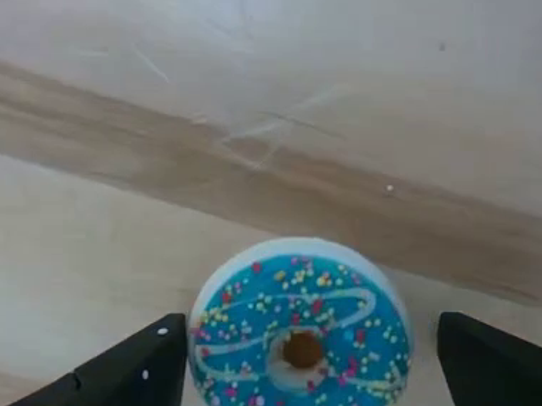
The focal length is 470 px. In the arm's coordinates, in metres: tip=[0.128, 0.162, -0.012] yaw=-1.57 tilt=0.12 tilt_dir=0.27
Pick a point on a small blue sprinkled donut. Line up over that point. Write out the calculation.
Small blue sprinkled donut: at (300, 349)
Where the gripper would land: (313, 330)
Gap right in the image ≈ -0.003 m
Gap up in the image ≈ 0.001 m
Image right, in the arm's axes = (cos(yaw), sin(yaw)) = (cos(-1.57), sin(-1.57)) = (0.001, -1.000)
Image up, in the arm's axes = (-sin(yaw), cos(yaw)) = (1.000, 0.001)
Move = gap right * image right + gap up * image up = -0.003 * (0.001, -1.000) + 0.001 * (1.000, 0.001) = (0.001, 0.003) m
Target = tip + move = (0.128, 0.162) + (0.001, 0.003) = (0.129, 0.165) m
Length of the move = sqrt(0.001^2 + 0.003^2) = 0.003 m
Lined up already (within 0.02 m)? 0.003 < 0.02, so yes
